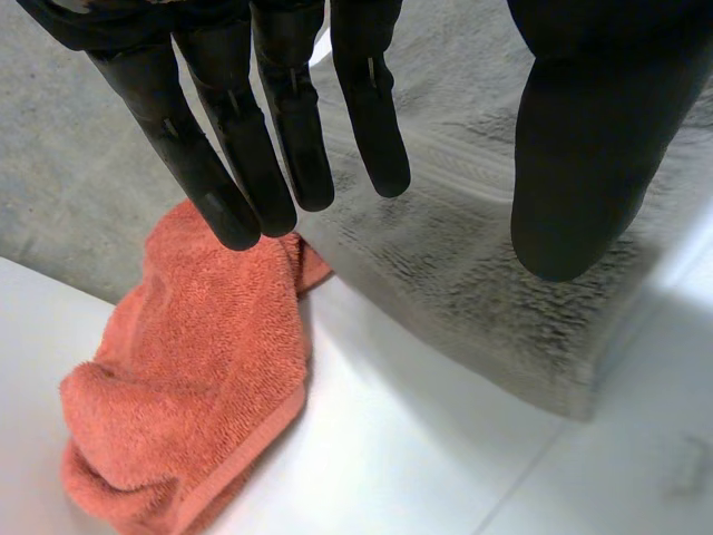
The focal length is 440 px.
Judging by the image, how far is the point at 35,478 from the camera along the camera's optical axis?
363 millimetres

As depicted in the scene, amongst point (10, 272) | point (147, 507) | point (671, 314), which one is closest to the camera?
point (671, 314)

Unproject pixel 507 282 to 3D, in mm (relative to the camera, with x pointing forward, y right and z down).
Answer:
(165, 57, 4)

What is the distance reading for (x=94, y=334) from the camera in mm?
507

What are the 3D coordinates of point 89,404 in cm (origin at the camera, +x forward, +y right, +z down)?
(23.7, -14.6, 7.3)

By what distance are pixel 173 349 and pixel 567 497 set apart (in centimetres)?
19.5

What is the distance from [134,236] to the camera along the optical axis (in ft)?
1.87

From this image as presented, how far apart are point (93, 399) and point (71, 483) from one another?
5.2 cm

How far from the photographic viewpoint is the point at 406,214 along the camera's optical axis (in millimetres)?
222

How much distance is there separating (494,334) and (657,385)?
5.1 centimetres

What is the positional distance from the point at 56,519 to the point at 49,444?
2.80 inches

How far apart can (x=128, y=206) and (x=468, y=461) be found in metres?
0.54

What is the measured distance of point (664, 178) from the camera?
14.7 centimetres

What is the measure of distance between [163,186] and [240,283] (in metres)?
0.39

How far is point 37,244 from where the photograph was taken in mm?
524

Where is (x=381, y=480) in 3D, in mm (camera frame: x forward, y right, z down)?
(173, 10, 84)

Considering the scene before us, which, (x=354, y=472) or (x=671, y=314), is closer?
(x=671, y=314)

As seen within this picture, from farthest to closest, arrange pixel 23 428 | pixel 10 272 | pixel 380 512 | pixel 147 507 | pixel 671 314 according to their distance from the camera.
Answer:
pixel 10 272 → pixel 23 428 → pixel 147 507 → pixel 380 512 → pixel 671 314

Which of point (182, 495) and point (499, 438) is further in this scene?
point (182, 495)

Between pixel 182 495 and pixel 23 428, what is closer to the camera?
pixel 182 495

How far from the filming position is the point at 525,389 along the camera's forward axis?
0.486ft

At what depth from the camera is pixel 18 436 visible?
38.2 cm

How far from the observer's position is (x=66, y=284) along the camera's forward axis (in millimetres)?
540
